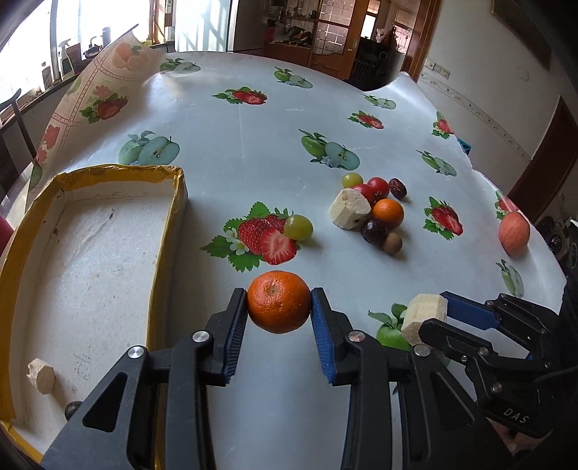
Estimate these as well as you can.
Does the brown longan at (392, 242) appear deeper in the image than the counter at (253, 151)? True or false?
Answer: false
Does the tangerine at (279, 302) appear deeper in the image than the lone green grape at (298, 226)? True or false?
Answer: false
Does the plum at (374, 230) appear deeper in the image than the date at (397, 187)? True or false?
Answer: false
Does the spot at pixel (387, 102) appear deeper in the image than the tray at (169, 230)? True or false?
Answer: true
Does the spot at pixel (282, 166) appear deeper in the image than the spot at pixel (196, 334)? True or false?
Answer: true
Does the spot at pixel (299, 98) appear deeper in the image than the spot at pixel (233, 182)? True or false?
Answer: true
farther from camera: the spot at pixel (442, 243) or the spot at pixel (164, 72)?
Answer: the spot at pixel (164, 72)
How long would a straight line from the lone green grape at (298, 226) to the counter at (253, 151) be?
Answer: approx. 12.8 cm
